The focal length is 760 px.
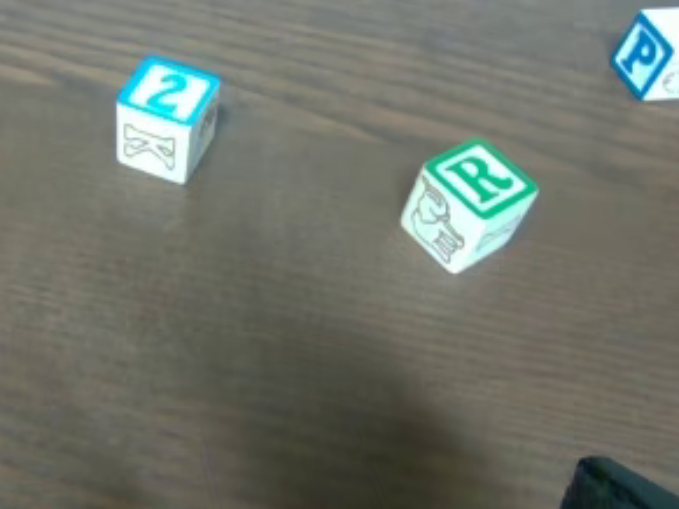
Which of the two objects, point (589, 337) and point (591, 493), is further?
point (589, 337)

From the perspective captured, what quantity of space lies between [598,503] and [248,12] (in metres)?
0.30

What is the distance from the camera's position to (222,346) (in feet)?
0.79

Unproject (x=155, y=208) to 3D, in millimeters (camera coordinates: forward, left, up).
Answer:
(267, 67, 16)

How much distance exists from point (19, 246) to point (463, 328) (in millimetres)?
152

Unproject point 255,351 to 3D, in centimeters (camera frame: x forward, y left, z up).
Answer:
(24.2, 2.8, -3.1)

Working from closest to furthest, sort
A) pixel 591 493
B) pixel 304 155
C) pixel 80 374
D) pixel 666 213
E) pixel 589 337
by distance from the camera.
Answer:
1. pixel 591 493
2. pixel 80 374
3. pixel 589 337
4. pixel 304 155
5. pixel 666 213

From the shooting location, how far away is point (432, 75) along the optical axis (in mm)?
347

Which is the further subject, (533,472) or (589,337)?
(589,337)

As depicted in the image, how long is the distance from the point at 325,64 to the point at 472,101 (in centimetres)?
6.5

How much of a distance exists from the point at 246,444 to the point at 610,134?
21.5 cm

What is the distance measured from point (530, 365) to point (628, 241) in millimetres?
76

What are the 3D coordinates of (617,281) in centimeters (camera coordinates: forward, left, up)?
(29.4, -9.8, -0.9)

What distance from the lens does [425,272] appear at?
10.89 inches

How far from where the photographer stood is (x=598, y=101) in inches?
14.09

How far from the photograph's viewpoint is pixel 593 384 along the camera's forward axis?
26.4cm

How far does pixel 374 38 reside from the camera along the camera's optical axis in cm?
35.5

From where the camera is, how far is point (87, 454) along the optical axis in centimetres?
20.9

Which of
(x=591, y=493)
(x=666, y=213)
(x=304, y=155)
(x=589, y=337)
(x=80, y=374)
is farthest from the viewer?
(x=666, y=213)

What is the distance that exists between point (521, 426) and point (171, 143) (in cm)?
14.7

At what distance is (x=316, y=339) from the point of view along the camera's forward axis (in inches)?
9.82

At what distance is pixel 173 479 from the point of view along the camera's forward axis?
0.21m
